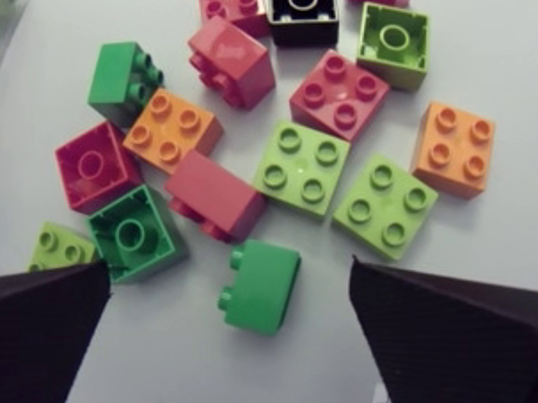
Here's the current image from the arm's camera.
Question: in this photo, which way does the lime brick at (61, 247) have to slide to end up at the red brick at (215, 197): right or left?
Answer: Right.

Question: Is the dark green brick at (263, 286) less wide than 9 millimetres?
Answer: No.

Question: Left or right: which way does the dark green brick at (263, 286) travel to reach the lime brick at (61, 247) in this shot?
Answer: Left.

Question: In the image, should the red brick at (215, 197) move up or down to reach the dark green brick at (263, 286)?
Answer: Down.

